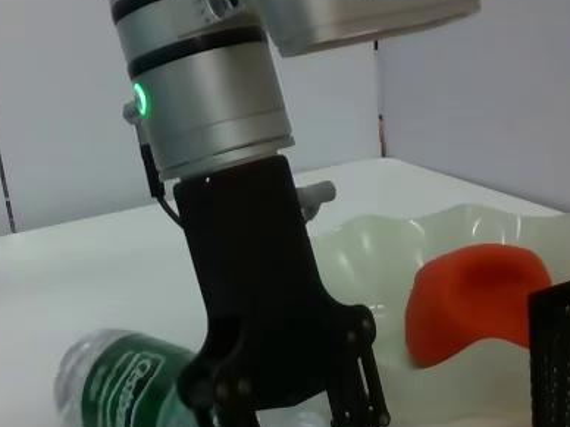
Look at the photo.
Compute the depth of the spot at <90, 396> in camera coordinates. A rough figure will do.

0.41 m

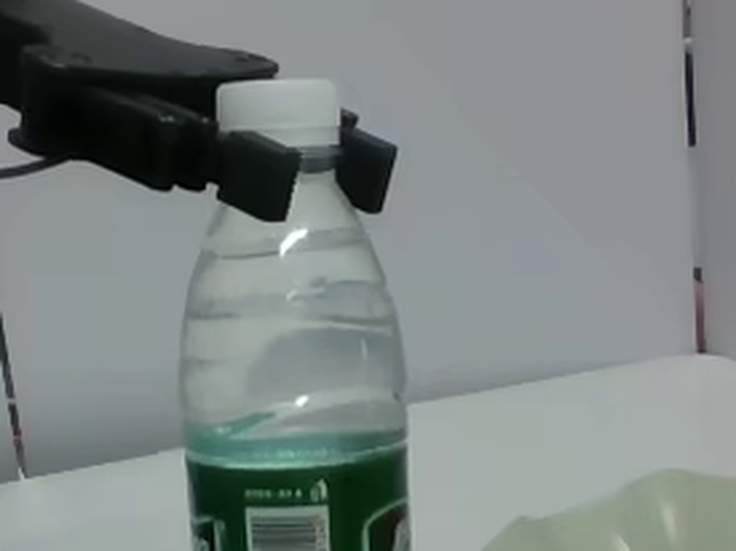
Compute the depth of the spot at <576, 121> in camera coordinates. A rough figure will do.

0.93 m

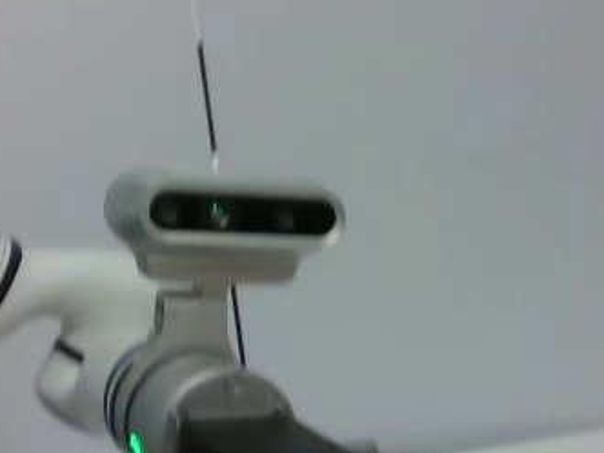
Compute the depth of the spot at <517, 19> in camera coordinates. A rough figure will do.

0.86 m

